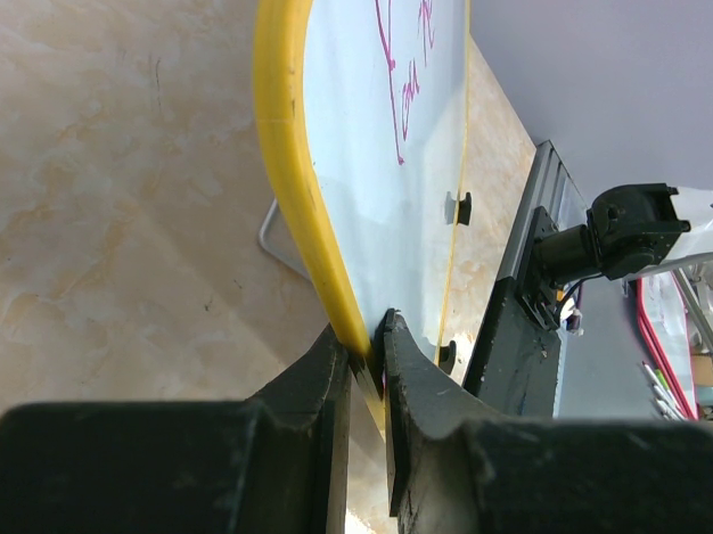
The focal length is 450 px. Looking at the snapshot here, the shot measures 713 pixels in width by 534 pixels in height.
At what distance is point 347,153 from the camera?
0.093 metres

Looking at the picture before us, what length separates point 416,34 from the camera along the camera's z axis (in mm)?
152

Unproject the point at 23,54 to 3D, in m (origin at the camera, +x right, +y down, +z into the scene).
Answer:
(-0.150, -0.096, 0.202)

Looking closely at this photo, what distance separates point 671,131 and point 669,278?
53.7 cm

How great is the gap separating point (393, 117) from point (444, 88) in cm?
12.9

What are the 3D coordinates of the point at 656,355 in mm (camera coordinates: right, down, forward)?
(548, 162, 794)

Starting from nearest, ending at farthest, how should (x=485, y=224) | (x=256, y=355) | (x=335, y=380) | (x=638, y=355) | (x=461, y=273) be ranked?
(x=335, y=380)
(x=256, y=355)
(x=461, y=273)
(x=485, y=224)
(x=638, y=355)

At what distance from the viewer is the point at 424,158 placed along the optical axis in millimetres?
192

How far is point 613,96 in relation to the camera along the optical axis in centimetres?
67.3

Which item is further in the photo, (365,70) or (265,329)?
(265,329)

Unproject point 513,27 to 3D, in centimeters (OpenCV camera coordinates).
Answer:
(23.9, -36.6, 67.2)

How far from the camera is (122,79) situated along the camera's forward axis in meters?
0.233

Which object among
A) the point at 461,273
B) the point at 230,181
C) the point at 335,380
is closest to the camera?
the point at 335,380

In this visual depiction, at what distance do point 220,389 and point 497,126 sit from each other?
543 millimetres

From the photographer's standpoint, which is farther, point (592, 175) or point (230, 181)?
point (592, 175)

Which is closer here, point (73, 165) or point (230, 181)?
point (73, 165)

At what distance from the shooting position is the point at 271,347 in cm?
24.9

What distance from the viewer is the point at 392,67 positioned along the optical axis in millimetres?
123

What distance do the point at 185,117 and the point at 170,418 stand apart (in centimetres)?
25.4

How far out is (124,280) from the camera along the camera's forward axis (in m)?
0.204

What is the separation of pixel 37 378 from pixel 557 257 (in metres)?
0.505

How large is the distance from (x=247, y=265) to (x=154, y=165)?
7.1 cm

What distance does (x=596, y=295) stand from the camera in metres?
0.689
